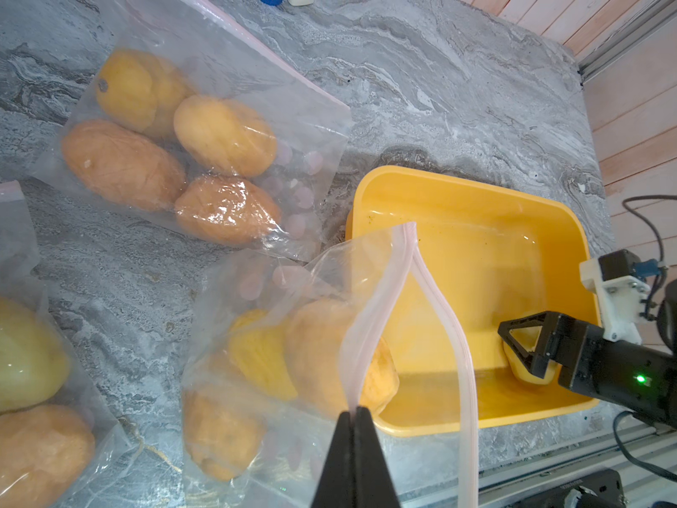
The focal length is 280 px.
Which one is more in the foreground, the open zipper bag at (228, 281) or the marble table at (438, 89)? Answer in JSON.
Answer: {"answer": "open zipper bag"}
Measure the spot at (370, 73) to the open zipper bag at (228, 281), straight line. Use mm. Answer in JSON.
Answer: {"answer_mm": 328}
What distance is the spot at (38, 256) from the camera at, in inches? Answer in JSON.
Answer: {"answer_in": 9.0}
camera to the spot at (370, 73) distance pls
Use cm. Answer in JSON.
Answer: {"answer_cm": 40.4}
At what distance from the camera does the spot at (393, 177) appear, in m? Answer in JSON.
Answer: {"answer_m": 0.310}
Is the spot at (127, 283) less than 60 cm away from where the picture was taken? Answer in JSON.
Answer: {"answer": true}
